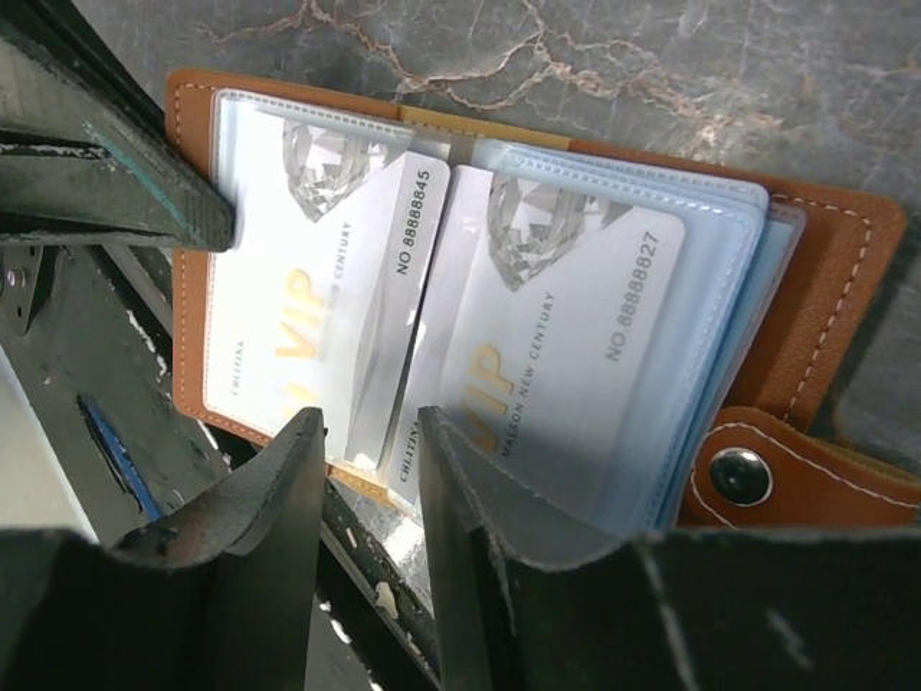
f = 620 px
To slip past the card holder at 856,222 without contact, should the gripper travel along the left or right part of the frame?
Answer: Left
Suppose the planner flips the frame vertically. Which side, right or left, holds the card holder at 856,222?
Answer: Right
